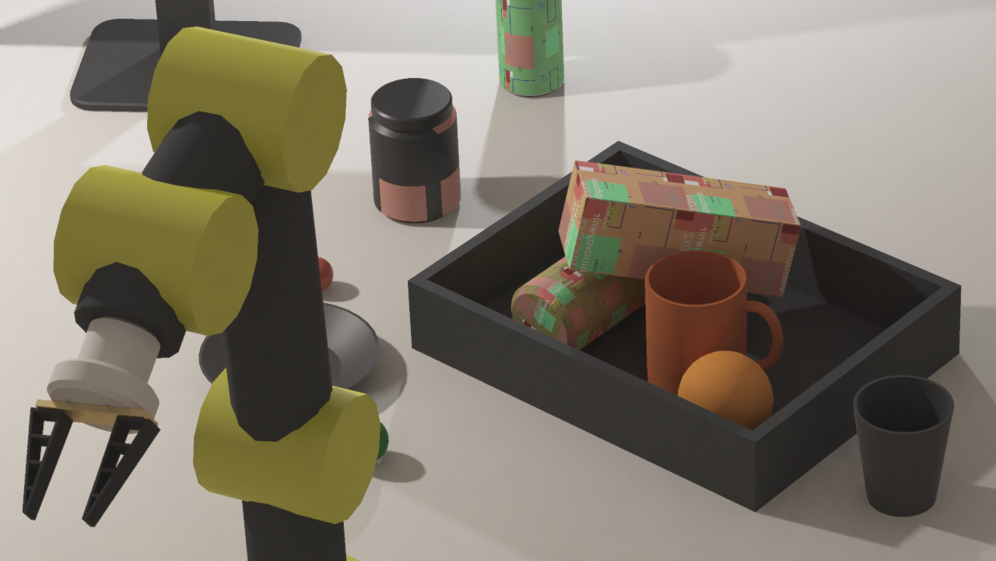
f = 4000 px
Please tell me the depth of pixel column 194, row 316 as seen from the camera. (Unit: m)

About 2.93 m

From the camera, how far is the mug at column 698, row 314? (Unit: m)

About 3.52 m

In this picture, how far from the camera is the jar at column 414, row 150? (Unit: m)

About 3.79 m

